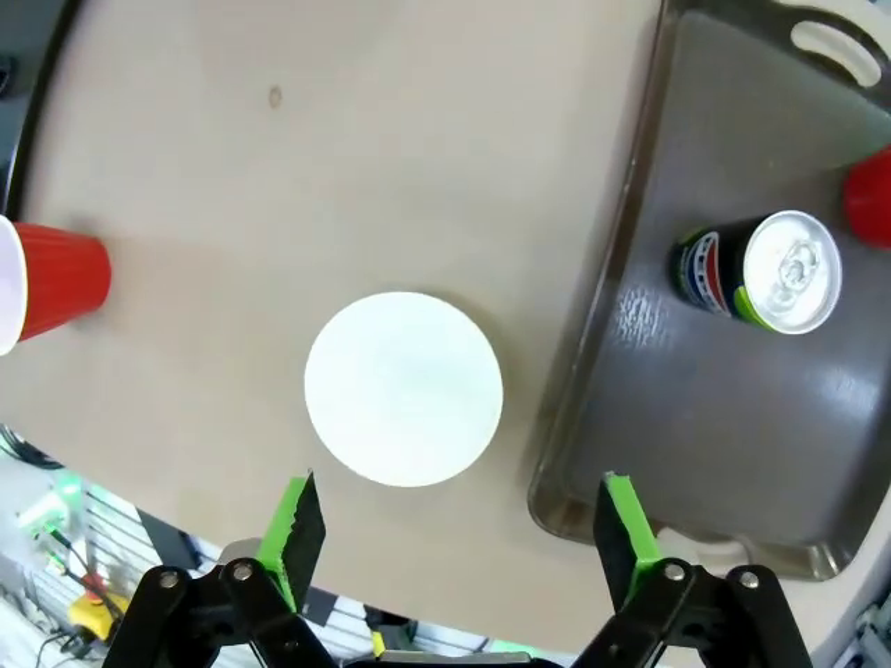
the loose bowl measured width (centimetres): 11.2
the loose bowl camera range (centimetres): 27.4
